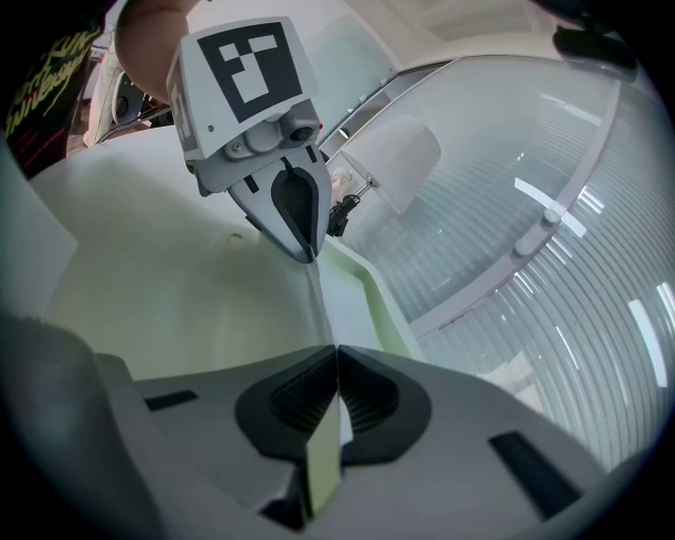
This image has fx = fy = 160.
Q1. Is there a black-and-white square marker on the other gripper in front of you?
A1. Yes, there is.

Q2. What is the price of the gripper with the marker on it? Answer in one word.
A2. Unknown

Q3. How far is the surface at (363, 245) from where the picture was taken?
A3. 48 centimetres.

Q4. Do you think the surface at (462, 219) or the point @ (344, 308) is closer to the camera?
A4. The point @ (344, 308).

Q5. Depth reading at the surface at (263, 292)?
A5. 17 centimetres.

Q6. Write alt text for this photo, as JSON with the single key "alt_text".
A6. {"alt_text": "Fisheye view from a gripper with grey and black jaws, facing a second gripper that carries a black-and-white square marker, with a ribbed, translucent surface to the right."}

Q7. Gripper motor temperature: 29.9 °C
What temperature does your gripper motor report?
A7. 29.9 °C

